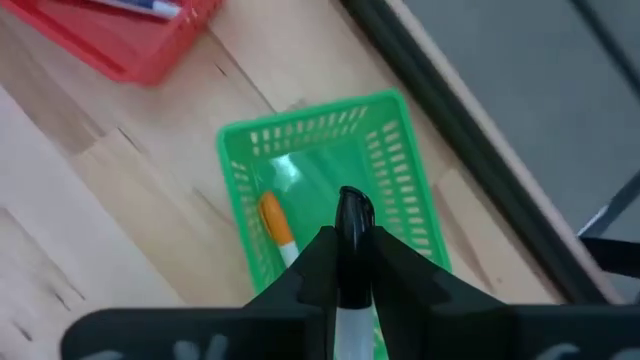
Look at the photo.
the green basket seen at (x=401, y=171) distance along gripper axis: 106 mm
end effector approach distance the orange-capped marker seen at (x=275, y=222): 100 mm
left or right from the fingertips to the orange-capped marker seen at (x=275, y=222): left
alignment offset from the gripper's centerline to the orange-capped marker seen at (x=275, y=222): left by 41 mm; down by 48 mm
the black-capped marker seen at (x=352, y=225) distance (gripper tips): 10 mm
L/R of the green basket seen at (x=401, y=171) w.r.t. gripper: right
